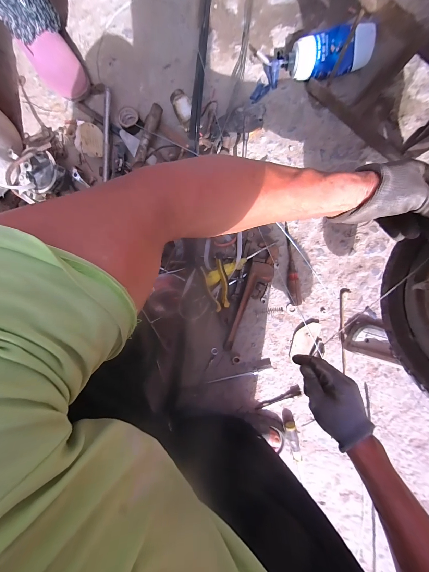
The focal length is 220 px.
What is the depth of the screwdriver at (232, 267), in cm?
50.8
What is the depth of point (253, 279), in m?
0.532
